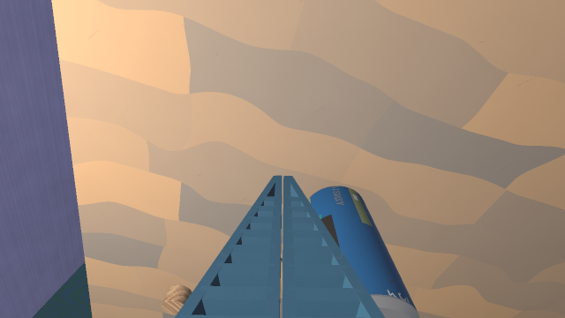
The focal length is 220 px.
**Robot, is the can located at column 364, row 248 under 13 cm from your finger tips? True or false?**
true

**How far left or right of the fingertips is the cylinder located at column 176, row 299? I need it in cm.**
left 14.5 cm

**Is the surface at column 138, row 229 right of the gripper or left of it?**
left

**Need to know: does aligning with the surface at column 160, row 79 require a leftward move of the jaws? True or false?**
true

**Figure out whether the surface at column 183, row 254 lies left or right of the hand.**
left

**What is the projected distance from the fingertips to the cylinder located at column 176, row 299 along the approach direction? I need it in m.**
about 0.085 m

